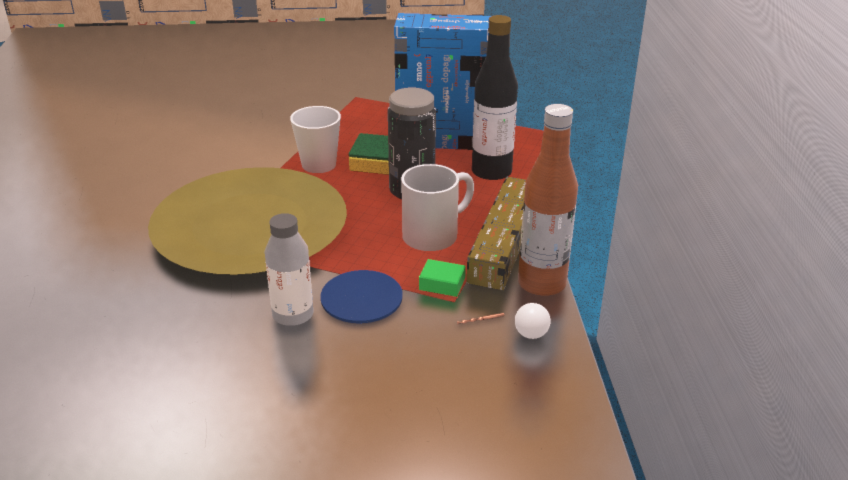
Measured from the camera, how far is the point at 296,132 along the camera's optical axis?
126.7 centimetres

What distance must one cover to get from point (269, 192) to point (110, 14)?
0.771 m

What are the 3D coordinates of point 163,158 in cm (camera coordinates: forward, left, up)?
(133.8, 39.4, 12.3)

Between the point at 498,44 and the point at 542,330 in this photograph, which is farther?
the point at 498,44

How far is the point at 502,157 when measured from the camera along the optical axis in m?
1.269

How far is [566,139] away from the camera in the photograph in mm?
966

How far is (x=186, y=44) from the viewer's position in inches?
67.22

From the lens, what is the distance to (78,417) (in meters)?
0.897

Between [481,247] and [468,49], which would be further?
[468,49]

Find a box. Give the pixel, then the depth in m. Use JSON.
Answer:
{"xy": [443, 68], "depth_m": 1.289}

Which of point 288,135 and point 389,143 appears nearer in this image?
point 389,143

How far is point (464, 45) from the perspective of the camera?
1.267 meters

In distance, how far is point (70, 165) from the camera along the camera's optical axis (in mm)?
1320

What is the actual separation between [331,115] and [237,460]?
602mm

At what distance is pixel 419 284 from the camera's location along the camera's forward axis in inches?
41.92

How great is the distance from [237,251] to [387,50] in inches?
27.24

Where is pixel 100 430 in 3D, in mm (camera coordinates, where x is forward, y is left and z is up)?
(883, 322, -190)

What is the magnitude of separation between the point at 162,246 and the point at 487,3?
368.8 cm
